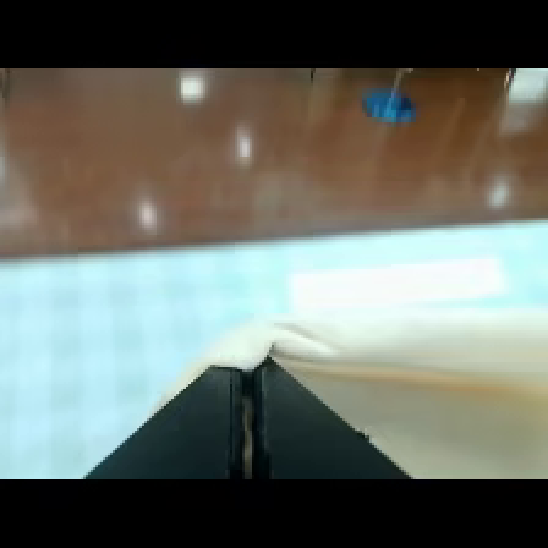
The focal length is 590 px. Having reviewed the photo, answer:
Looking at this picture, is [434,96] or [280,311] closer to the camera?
[280,311]

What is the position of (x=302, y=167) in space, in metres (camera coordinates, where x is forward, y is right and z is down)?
(1.002, 0.080, -0.198)

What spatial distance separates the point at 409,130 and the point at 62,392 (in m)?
0.78

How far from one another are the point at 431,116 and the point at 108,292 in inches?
28.65

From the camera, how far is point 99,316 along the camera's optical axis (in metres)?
0.76

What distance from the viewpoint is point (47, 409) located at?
672 millimetres

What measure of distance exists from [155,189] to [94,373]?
1.116 ft

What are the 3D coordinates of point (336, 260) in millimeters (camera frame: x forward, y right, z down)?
(875, 120, -34)

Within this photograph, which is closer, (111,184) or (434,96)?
(111,184)

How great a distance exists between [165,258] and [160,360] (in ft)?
0.56

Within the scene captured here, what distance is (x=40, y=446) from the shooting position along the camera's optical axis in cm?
64.4

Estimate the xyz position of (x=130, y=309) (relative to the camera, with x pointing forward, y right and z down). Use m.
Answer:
(0.777, -0.164, 0.034)

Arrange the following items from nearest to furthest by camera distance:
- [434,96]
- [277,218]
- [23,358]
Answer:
[23,358], [277,218], [434,96]

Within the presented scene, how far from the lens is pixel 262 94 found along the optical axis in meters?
1.13

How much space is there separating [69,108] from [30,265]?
366mm

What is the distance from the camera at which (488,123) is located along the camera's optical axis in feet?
3.77

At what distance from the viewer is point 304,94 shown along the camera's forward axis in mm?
1141

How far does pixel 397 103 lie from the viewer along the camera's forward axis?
3.785ft

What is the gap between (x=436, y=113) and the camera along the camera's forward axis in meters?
1.15

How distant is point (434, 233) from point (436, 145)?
234mm

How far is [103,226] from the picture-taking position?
2.844ft

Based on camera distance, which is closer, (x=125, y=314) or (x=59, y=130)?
(x=125, y=314)

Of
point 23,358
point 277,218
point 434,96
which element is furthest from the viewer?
point 434,96
